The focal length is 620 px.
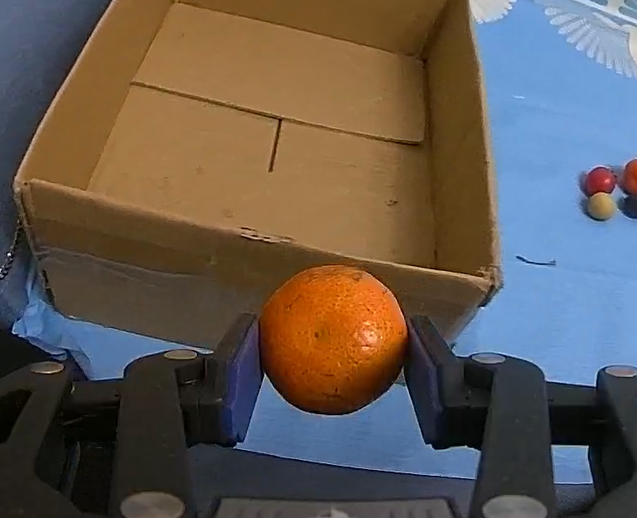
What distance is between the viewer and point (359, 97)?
21.50 inches

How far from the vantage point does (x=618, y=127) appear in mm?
638

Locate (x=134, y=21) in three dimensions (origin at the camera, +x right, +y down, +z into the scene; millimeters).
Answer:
(-151, -188, 458)

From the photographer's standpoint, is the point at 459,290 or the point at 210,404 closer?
the point at 210,404

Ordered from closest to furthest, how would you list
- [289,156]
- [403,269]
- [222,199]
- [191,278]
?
[403,269] < [191,278] < [222,199] < [289,156]

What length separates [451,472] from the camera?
40.1 centimetres

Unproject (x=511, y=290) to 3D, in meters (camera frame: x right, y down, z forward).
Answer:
(0.159, 0.028, 0.493)

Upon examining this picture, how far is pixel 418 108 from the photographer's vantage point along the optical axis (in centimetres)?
55.1

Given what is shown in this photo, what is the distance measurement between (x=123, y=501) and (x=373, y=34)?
575 mm

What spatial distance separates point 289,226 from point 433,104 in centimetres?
18.5

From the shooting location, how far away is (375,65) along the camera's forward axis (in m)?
0.575

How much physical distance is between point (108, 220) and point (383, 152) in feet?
0.876

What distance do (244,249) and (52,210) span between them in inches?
4.34

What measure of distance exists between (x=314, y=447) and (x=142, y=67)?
0.347 meters

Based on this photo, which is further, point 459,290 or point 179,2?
point 179,2

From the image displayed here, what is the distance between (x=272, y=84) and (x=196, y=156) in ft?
0.362

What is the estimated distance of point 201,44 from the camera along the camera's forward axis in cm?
54.2

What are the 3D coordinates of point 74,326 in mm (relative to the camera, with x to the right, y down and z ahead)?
(-169, 50, 403)

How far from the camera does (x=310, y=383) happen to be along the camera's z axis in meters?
0.129

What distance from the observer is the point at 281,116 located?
1.693 feet

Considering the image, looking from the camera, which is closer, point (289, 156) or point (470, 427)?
point (470, 427)

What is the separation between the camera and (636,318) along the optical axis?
49.5 centimetres

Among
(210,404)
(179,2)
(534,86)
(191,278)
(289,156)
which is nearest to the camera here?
(210,404)
